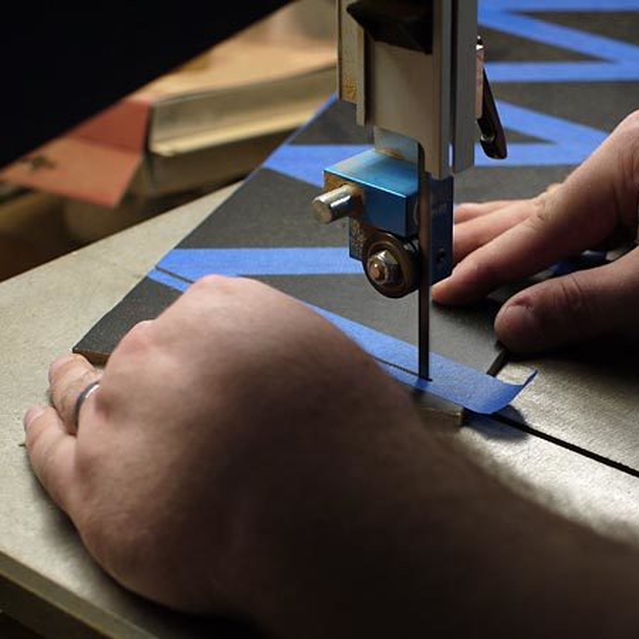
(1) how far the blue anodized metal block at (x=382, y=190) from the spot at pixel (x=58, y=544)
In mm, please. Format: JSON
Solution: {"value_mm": 157}
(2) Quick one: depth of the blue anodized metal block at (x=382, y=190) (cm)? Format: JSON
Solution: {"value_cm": 63.3}
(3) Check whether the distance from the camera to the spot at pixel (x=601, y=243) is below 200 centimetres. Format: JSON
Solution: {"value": true}
